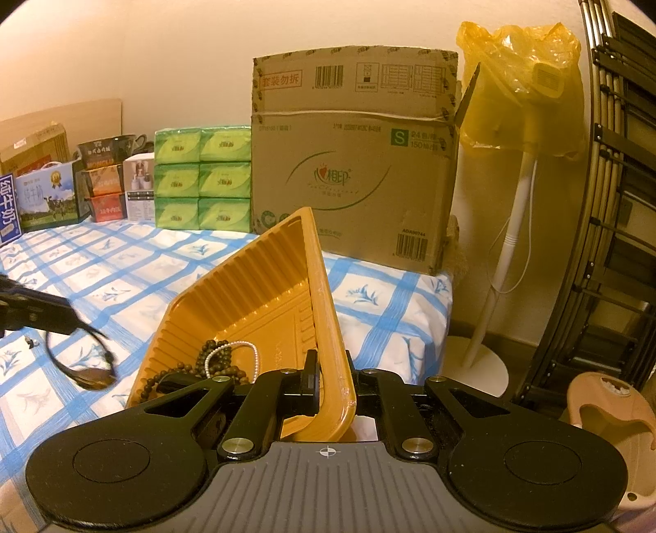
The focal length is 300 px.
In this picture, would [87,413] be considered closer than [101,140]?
Yes

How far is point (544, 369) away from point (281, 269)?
842 millimetres

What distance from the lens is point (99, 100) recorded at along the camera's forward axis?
4.105ft

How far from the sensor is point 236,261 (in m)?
0.333

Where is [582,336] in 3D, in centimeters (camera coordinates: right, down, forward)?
(75.1, 15.7, 66.0)

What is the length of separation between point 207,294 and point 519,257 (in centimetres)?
96.0

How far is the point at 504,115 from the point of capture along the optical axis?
565 millimetres

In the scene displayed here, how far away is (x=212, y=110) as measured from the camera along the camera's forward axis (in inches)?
46.38

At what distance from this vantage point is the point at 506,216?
33.40 inches

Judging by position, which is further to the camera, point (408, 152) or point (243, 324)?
point (408, 152)

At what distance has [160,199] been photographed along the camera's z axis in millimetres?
657

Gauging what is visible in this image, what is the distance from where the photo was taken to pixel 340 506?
4.1cm

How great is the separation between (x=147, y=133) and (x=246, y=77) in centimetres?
77.2

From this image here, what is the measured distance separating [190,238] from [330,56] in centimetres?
47.2

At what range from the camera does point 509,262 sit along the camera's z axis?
0.753 meters

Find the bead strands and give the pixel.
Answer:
(217, 357)

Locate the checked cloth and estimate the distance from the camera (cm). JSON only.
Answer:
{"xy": [123, 267], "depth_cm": 49.5}

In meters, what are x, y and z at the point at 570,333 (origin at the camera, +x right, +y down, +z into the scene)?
(0.704, 0.146, 0.671)

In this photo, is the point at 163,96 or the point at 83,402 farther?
the point at 163,96
